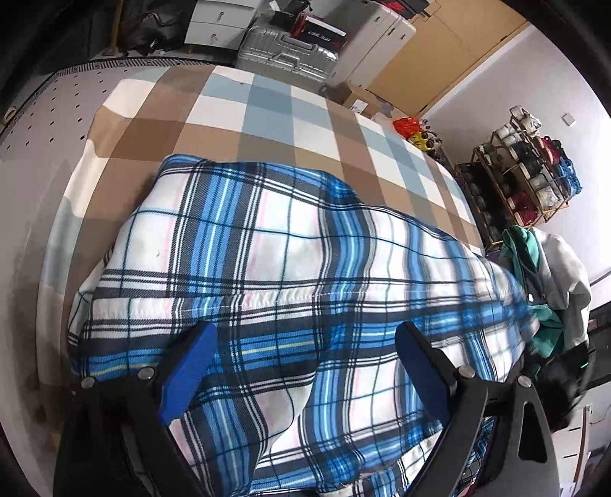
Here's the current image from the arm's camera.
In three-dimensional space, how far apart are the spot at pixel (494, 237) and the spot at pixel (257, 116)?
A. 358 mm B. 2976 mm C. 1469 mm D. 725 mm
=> C
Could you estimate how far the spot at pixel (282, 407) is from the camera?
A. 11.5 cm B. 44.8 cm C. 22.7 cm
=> A
